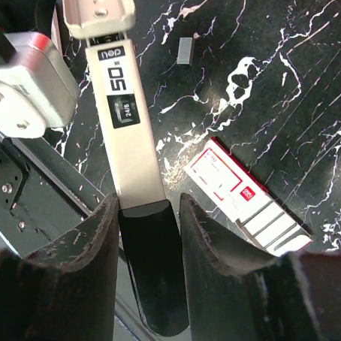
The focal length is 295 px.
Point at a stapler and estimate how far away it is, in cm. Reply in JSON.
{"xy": [131, 131], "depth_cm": 13.6}
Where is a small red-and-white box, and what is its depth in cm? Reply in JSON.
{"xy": [247, 201], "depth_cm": 25.2}
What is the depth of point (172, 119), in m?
0.292
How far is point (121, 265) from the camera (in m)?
0.333
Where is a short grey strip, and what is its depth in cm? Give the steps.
Location: (186, 49)
Edge pixels: (184, 64), (187, 37)
Size in pixels = √((187 - 184)² + (64 - 37)²) = 27 px
Physical size ≈ 2.5 cm
Depth = focal length × physical size / size in pixels = 295 × 2.5 / 27 = 27.3 cm
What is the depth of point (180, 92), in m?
0.287
